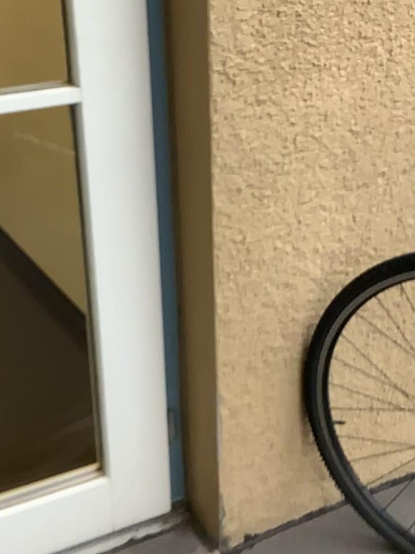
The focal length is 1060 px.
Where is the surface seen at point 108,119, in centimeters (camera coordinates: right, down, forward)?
(-17, -27, 183)

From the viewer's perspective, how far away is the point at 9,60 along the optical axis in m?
3.23

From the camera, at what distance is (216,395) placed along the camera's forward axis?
1.99 meters

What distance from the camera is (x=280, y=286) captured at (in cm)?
193

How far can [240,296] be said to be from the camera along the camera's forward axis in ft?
6.28

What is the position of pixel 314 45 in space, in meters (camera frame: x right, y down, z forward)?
(0.18, -0.39, 1.77)

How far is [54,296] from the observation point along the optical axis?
10.2 feet

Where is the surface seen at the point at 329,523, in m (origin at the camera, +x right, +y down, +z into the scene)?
(0.25, 0.50, 2.13)

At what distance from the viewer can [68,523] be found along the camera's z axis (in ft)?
6.82

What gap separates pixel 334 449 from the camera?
205 centimetres

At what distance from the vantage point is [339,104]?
184 cm

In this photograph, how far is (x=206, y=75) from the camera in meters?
1.70
